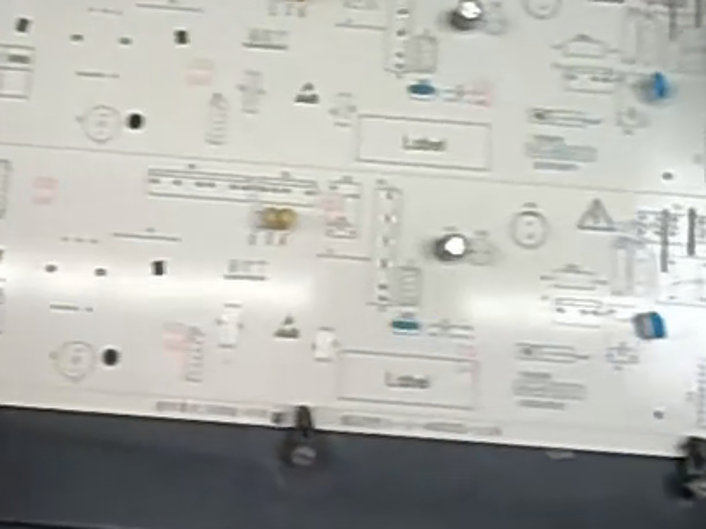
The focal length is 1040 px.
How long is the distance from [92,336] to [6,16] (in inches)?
4.62

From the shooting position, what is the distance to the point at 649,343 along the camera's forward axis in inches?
14.13

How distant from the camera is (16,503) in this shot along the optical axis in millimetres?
356

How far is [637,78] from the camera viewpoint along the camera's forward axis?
363mm

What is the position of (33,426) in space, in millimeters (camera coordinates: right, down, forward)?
(-109, 55, 358)

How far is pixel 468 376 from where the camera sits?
35.9 cm

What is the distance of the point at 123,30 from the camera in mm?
363

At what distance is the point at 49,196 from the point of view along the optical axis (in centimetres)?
36.0

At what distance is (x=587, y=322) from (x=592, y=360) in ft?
0.043

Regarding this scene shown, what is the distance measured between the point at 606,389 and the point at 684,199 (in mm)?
72

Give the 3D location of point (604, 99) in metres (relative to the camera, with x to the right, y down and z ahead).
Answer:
(0.089, -0.059, 0.364)

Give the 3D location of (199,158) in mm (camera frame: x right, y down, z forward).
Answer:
(-54, -38, 361)

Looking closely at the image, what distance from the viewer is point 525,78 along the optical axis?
0.365m

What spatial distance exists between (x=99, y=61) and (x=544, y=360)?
0.615ft

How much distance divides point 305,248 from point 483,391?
3.09 inches

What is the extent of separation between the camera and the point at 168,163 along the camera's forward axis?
0.361m

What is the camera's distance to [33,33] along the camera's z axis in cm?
36.2

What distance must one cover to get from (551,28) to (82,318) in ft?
0.635
